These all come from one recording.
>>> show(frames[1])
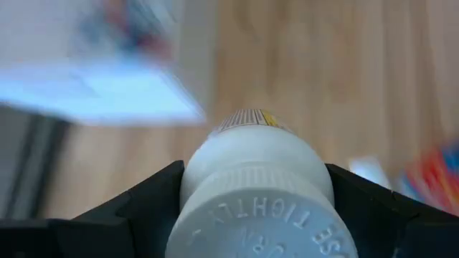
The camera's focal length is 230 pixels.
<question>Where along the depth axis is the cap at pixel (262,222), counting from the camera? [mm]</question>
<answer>Approx. 61 mm</answer>
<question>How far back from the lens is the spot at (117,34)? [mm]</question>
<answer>Approx. 400 mm</answer>
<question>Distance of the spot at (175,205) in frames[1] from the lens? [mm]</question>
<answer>Approx. 90 mm</answer>
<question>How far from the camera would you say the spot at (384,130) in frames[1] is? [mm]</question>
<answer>Approx. 342 mm</answer>
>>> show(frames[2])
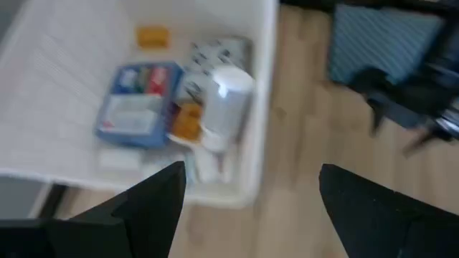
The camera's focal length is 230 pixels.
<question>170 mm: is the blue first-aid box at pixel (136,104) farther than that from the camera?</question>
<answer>Yes</answer>
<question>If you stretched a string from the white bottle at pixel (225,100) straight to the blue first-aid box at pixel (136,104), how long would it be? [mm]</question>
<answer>Approx. 160 mm</answer>
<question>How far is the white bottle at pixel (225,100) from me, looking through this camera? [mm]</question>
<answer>Approx. 349 mm</answer>
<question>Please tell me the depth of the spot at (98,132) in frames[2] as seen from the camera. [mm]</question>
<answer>Approx. 399 mm</answer>
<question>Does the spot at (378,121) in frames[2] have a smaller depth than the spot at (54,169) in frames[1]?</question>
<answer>Yes</answer>
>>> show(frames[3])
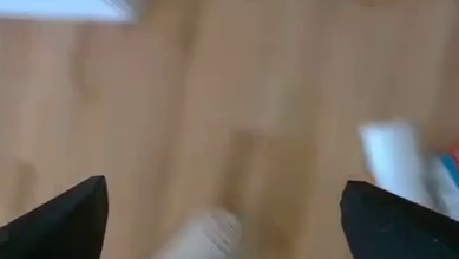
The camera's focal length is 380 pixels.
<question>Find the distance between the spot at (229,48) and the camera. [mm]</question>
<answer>Approx. 370 mm</answer>
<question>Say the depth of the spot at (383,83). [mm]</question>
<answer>Approx. 360 mm</answer>
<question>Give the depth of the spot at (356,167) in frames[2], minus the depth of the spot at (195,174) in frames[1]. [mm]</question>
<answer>331 mm</answer>
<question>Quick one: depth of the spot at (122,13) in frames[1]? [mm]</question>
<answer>Approx. 405 mm</answer>
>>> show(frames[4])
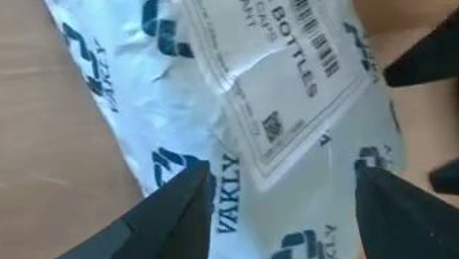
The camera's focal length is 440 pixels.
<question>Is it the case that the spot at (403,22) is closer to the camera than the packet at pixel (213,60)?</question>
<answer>No</answer>
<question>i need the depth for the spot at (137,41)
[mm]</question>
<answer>Approx. 111 mm</answer>
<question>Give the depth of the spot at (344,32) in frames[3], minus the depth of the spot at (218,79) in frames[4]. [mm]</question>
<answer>244 mm</answer>
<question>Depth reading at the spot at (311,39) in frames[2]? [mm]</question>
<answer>Approx. 510 mm</answer>
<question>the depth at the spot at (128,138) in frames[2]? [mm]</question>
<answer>Approx. 385 mm</answer>
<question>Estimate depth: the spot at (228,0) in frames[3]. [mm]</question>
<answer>Approx. 371 mm</answer>
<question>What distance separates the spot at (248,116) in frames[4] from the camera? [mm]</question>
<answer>Approx. 124 mm</answer>
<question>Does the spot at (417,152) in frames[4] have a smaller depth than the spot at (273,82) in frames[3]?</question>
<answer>Yes</answer>
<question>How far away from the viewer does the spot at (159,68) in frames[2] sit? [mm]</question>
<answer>Approx. 423 mm</answer>
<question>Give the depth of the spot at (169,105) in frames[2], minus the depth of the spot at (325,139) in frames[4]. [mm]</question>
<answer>254 mm</answer>
